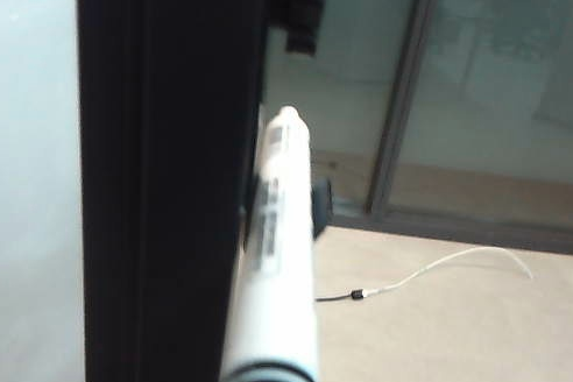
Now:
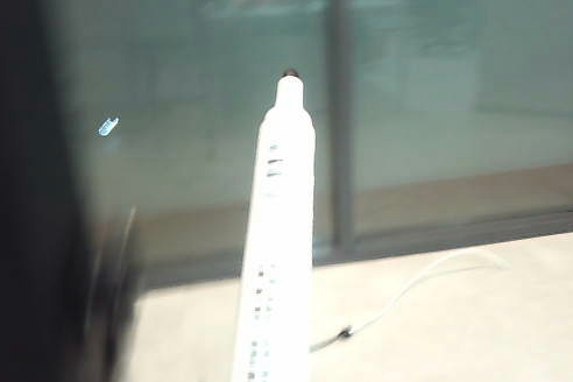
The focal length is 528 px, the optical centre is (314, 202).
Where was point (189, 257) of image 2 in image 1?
hidden
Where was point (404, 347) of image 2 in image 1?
[408, 322]
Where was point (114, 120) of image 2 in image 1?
hidden
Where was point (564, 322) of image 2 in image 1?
[572, 341]
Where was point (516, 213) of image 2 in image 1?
[553, 226]
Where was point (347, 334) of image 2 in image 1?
[357, 296]
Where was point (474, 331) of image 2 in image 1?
[481, 326]
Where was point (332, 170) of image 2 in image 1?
[383, 134]
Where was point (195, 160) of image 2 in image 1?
hidden
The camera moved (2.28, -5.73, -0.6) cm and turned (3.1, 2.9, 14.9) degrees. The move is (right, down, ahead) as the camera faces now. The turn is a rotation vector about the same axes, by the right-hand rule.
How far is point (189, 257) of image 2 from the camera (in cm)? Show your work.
Match in image 1: hidden, so can't triangulate
Depth ≈ 162.1 cm
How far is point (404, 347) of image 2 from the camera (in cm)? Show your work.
Match in image 1: (408, 322)
Lens distortion: small
Without the rotation = (408, 322) rotated by (-3.1, -2.9, -14.9) degrees = (413, 326)
Disparity in y = 326 - 347 = -21 px
Pixels from centre = 326 - 202 = 124 px
Depth = (focal length * move down - pixels from centre * move ahead) / disparity = (528 * (-5.73) - 124 * (-0.6)) / (-21) = (-3025.44 - (-74.4)) / (-21) = -2951.04 / (-21) = 140.5 cm
